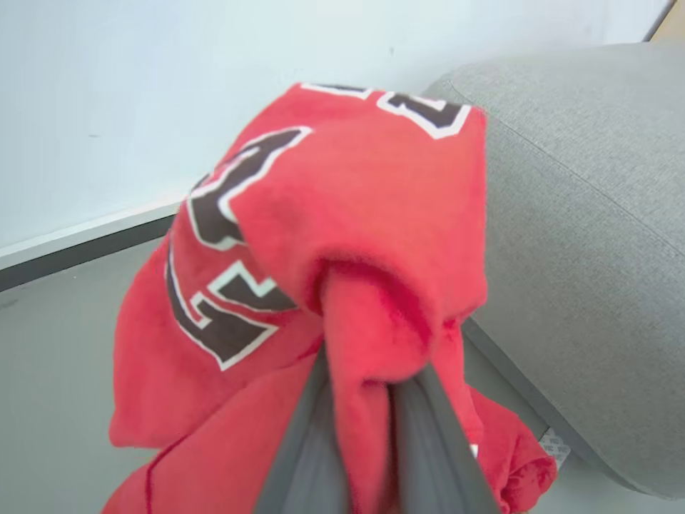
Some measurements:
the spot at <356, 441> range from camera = 6.1 cm
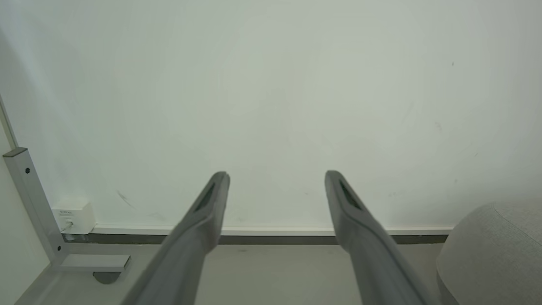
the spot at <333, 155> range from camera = 68.0 cm
